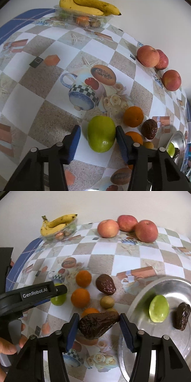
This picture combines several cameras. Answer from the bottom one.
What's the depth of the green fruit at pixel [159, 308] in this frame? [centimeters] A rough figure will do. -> 12cm.
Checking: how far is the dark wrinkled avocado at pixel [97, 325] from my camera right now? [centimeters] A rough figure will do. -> 10cm.
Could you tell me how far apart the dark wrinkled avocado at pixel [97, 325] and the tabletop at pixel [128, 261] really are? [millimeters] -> 168mm.
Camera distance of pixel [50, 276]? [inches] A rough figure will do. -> 10in.
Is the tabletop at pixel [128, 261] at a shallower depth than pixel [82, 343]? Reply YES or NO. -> NO.
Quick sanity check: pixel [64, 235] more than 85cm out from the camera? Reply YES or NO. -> NO.
